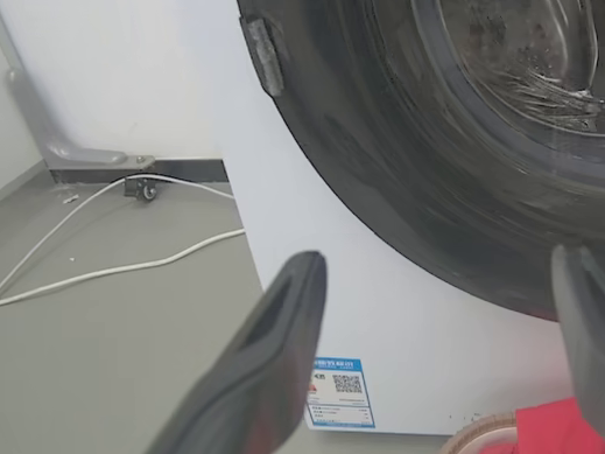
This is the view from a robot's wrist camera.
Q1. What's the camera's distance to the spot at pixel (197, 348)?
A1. 83.8 cm

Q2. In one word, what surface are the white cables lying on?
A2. Floor

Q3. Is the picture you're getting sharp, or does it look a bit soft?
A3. It looks a bit soft and smeared, though the scene is bright enough to make out.

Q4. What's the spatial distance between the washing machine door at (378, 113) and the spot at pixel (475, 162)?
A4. 7.5 cm

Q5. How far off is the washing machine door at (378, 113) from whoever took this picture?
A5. 36.4 cm

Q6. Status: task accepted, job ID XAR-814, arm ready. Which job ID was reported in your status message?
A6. Job ID XAR-814

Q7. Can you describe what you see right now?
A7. I see the front of a white washing machine with a dark round door between my gripper fingers, white cables on a grey floor to the left, and red fabric in a basket or bowl at the bottom right.

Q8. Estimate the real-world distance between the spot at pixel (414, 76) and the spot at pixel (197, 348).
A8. 57.9 cm

